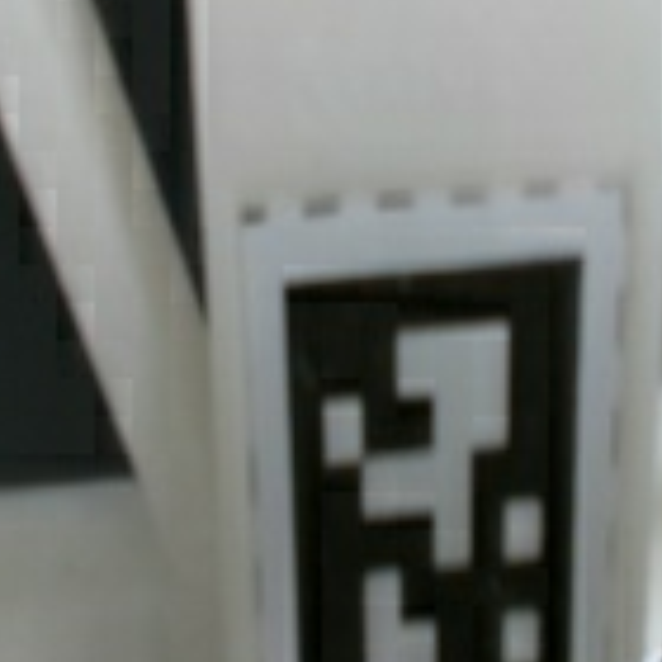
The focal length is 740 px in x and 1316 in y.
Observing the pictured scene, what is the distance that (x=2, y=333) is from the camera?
19.9cm

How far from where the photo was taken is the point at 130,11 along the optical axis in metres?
0.19

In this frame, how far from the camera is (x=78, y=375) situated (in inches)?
7.99

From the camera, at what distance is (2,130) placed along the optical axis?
0.630 ft

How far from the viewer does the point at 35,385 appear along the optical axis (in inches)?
7.95

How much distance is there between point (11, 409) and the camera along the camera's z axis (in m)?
0.20

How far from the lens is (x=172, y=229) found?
19.9cm

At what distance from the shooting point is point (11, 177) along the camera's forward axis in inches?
7.63
